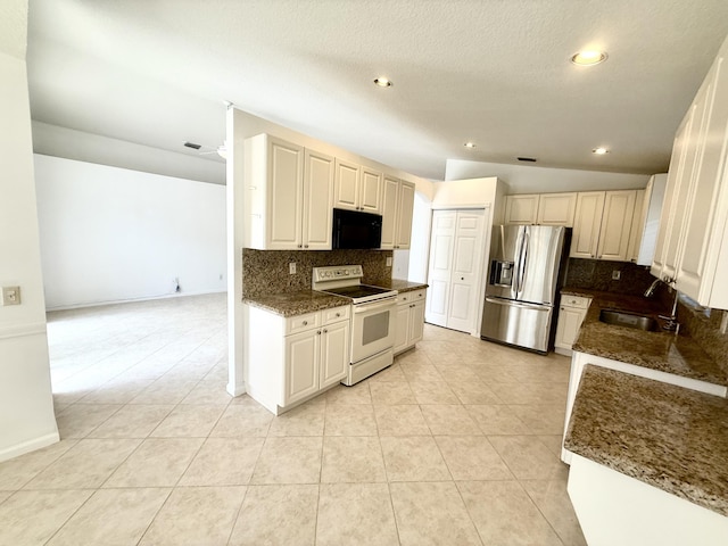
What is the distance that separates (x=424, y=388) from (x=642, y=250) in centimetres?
270

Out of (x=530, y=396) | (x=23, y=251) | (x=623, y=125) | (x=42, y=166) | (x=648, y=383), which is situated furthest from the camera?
(x=42, y=166)

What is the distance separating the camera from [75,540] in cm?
143

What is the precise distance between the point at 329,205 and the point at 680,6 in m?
2.41

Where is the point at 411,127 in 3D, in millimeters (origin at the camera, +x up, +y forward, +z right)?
(1669, 3361, 543)

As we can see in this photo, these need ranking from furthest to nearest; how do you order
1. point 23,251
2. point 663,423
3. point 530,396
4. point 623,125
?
point 530,396, point 623,125, point 23,251, point 663,423

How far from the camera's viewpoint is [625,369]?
1677mm

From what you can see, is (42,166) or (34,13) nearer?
(34,13)

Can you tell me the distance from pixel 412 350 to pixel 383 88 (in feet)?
10.3

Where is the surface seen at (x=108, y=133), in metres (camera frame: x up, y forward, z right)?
(2.66, 5.58, -4.88)

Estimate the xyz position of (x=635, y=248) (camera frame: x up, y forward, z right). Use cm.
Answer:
(32, 385, 357)

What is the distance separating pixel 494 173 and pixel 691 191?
375 centimetres

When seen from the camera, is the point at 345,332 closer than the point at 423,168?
Yes

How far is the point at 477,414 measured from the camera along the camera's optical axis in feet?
8.77

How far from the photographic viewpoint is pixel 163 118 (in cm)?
464

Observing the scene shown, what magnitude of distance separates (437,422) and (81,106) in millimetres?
6351

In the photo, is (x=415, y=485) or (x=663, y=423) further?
(x=415, y=485)

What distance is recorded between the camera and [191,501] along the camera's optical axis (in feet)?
5.49

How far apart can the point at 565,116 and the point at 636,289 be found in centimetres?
307

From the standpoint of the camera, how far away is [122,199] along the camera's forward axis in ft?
18.6

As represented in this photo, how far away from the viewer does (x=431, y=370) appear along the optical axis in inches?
138

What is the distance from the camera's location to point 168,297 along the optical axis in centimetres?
647

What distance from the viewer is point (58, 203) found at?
498 centimetres
